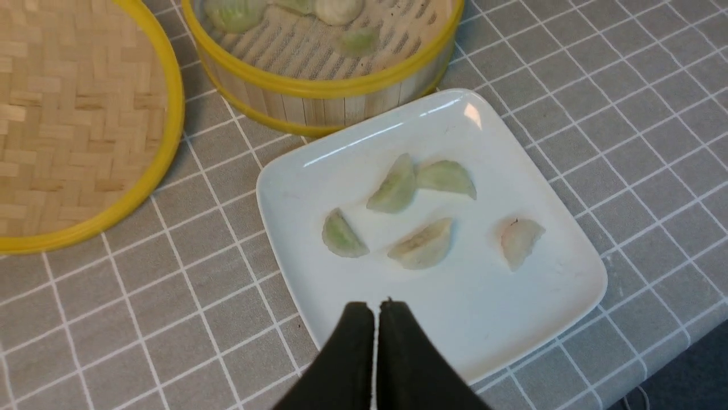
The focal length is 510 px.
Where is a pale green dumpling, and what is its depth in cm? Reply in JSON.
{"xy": [390, 200], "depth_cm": 43.5}
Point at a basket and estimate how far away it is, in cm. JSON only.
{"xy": [289, 100], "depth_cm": 43.4}
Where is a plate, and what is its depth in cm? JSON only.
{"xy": [491, 312], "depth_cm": 41.2}
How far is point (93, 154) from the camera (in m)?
0.45
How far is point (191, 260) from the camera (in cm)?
42.6
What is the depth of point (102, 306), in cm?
40.8
